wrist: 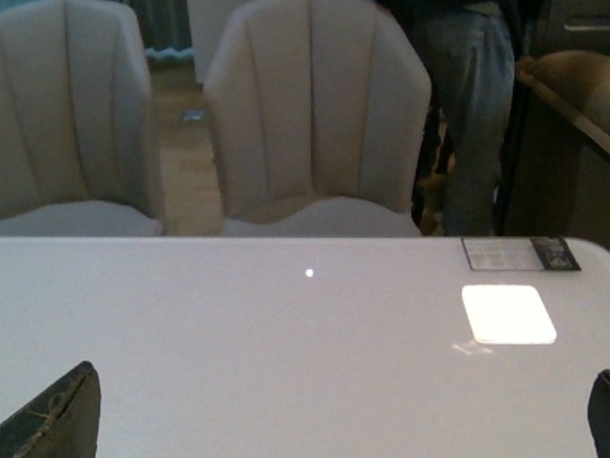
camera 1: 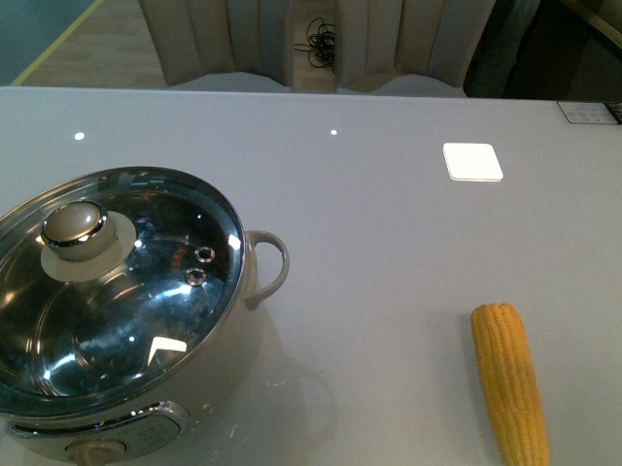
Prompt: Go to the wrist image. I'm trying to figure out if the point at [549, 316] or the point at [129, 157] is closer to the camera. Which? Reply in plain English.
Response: Weighing the point at [549, 316] against the point at [129, 157] for camera distance, the nearer is the point at [549, 316].

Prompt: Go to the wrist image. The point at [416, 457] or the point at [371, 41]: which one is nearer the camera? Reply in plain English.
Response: Between the point at [416, 457] and the point at [371, 41], the one closer to the camera is the point at [416, 457].

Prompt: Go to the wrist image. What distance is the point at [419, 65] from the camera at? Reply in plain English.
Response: Seen from the camera, the point at [419, 65] lies at a depth of 115.7 cm.

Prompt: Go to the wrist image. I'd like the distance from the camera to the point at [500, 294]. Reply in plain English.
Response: From the lens, the point at [500, 294] is about 72.1 cm away.

